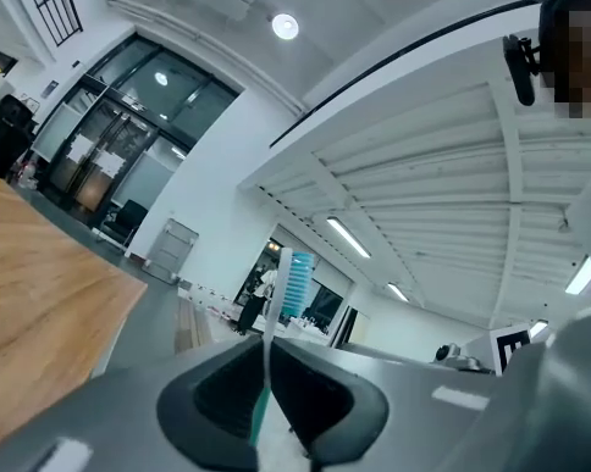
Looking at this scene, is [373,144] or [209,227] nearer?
[373,144]

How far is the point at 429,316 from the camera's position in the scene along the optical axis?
14.327 feet

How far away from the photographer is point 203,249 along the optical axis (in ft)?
10.786

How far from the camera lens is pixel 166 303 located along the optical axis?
2.146 metres

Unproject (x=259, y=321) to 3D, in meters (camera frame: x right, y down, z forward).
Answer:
(-0.815, 2.036, 4.034)

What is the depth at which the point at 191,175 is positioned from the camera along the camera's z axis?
123.45 inches

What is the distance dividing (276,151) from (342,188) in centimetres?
100.3

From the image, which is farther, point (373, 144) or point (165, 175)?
point (165, 175)

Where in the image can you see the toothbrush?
(294,287)

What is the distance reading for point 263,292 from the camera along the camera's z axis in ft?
11.760

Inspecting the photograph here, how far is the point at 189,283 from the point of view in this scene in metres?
3.058

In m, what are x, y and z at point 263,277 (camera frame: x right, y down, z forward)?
(-0.650, 0.851, 3.651)

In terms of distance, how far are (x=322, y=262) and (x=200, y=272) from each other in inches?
135.29

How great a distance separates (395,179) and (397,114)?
0.856 m

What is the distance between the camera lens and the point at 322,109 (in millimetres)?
1677

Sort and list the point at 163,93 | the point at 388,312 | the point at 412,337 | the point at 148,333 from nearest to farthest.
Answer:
the point at 148,333 → the point at 163,93 → the point at 412,337 → the point at 388,312

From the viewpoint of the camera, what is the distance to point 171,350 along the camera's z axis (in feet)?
4.247

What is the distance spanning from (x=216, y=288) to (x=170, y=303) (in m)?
1.213
